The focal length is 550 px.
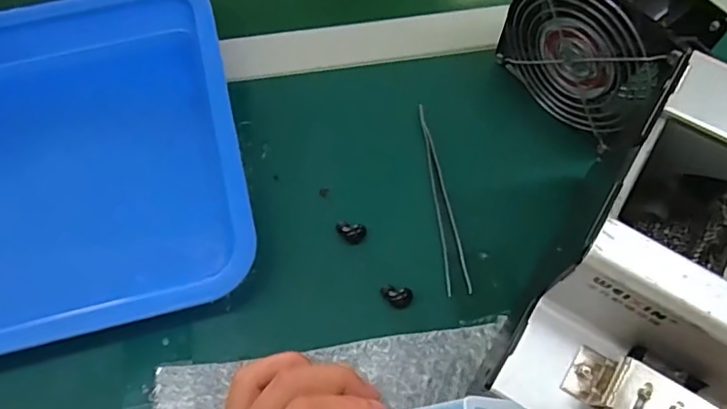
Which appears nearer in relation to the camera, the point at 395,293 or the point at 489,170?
the point at 395,293

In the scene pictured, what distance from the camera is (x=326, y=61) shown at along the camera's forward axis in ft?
1.473

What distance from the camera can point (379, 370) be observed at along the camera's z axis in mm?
337

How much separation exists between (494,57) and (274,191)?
0.666 feet

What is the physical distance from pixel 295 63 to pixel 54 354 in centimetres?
26.8

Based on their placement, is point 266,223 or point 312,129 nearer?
point 266,223

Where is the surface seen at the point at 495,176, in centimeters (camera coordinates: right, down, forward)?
(9.7, -2.1, 40.9)

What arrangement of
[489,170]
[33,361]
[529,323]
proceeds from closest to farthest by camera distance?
[529,323]
[33,361]
[489,170]

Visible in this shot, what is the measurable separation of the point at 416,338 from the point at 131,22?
337 millimetres

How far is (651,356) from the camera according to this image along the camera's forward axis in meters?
0.273

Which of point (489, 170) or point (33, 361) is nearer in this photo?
point (33, 361)

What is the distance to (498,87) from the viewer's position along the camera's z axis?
1.421 ft

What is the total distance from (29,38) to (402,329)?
1.204 feet

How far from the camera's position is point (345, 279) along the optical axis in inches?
14.64

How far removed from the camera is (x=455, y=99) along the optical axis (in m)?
0.437

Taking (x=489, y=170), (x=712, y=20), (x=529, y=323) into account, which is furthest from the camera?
(x=489, y=170)

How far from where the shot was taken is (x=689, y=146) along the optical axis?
27.7 centimetres

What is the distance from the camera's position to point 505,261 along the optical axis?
1.223 feet

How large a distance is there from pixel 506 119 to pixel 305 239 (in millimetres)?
180

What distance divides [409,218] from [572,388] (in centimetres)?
15.7

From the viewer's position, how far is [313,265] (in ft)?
1.232

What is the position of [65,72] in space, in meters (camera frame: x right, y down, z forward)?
(-0.249, -0.110, 0.463)

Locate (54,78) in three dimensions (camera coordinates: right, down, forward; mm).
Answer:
(-259, -106, 463)
